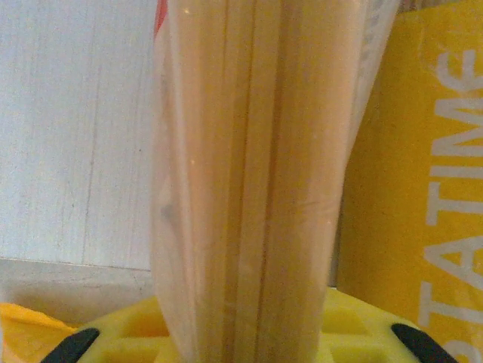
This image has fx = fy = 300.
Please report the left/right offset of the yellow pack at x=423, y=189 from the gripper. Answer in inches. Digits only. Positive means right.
2.2
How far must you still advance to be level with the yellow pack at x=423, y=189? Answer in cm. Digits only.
1.2
